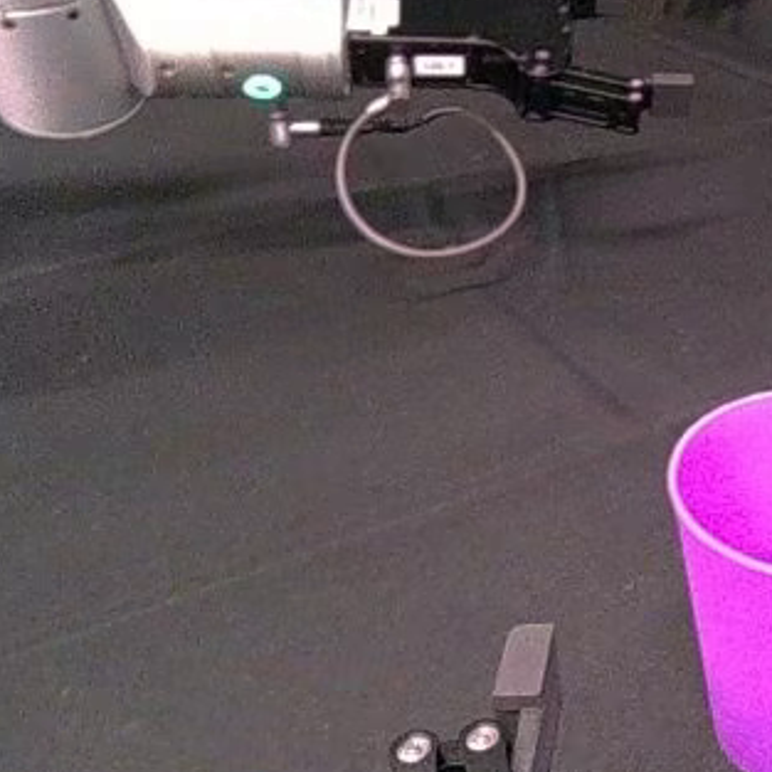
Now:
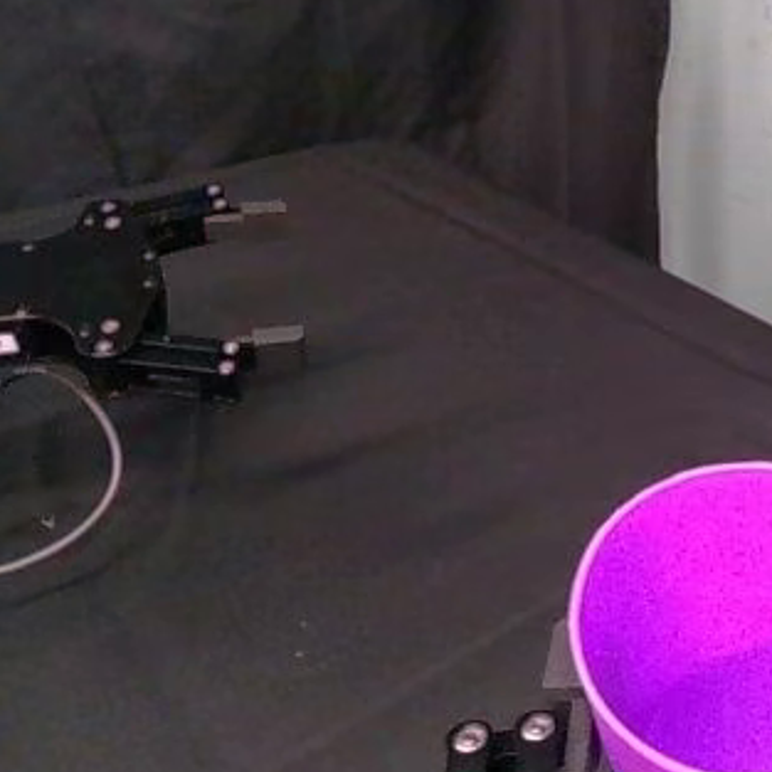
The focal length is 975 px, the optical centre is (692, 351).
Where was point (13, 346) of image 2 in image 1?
[461, 69]
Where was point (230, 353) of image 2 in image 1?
[636, 87]
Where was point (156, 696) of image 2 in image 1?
[571, 363]
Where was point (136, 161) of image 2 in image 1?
hidden
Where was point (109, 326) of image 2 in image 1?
[542, 55]
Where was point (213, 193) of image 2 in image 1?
out of view
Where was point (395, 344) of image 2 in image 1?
[713, 155]
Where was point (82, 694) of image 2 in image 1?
[509, 356]
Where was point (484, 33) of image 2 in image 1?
out of view
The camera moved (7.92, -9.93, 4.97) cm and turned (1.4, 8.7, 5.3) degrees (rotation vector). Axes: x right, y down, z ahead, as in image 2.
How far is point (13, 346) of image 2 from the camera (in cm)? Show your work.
Match in image 1: (461, 69)
Lens distortion: too large to triangulate
Depth ≈ 35.6 cm
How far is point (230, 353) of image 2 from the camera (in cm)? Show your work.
Match in image 1: (636, 87)
Lens distortion: small
Without the rotation = (636, 87) rotated by (-1.4, -8.7, -5.3) degrees = (462, 120)
Parallax in y = 120 - 353 = -233 px
Pixels from centre = 120 - 351 = -231 px
Depth = (focal length × move down - pixels from centre × move ahead) / parallax = (975 × (-9.93) - (-231) × 4.97) / (-233) = (-9681.75 - (-1148.07)) / (-233) = -8533.68 / (-233) = 36.6 cm
